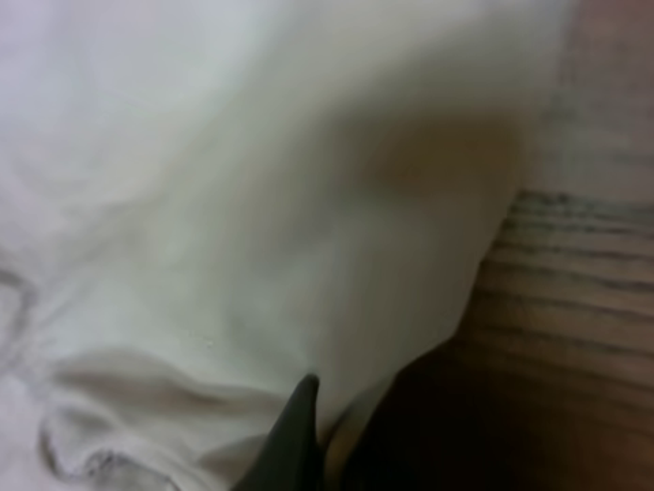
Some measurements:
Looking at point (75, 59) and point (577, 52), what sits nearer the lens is point (577, 52).
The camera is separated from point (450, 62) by 133mm.
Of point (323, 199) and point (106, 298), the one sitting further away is point (106, 298).
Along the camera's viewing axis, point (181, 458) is 174mm out.
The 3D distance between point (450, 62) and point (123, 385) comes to 177mm.
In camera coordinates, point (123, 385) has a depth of 186mm.
